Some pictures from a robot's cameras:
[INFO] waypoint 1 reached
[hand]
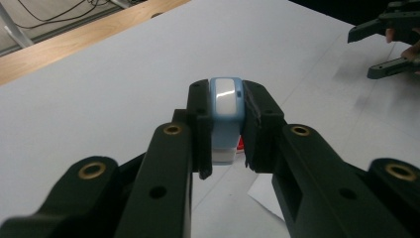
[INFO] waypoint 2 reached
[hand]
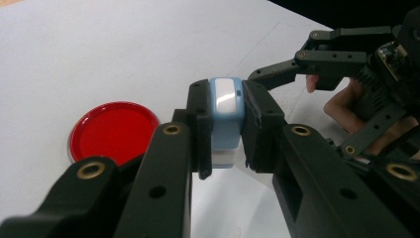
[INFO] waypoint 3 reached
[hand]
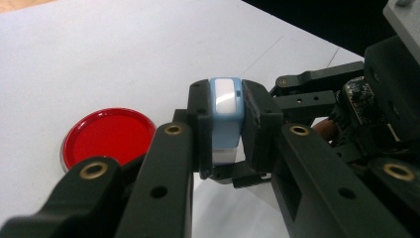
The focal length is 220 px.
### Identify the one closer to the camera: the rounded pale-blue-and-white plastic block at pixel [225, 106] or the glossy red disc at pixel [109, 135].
The rounded pale-blue-and-white plastic block

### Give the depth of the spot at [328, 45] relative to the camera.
39.7cm

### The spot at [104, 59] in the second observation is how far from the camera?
26.0cm

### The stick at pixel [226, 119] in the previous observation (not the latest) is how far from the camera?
10.4cm

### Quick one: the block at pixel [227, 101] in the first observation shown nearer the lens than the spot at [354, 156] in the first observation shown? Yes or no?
Yes

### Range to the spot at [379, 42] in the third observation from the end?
42.2cm

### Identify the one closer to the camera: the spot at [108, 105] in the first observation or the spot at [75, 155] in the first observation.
The spot at [75, 155] in the first observation

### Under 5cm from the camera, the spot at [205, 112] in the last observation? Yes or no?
No

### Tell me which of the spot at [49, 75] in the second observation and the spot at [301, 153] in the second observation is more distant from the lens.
The spot at [49, 75] in the second observation

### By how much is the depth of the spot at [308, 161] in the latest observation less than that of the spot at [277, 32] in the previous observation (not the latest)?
30.1cm

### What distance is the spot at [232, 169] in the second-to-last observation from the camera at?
20.3cm

